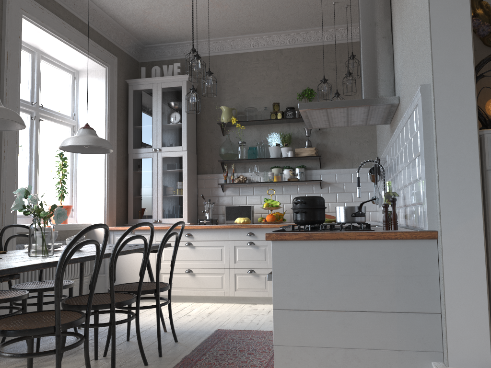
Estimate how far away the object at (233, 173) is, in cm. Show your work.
Endpoints: (233, 163), (232, 183)
Real span: about 25.4 cm
Span in the image = sqrt((233 - 232)^2 + (183 - 163)^2) = 20 px
Focal length: about 420 px
Distance = focal length * real span / span in the image = 420 * 25.4 / 20 = 533.4 cm
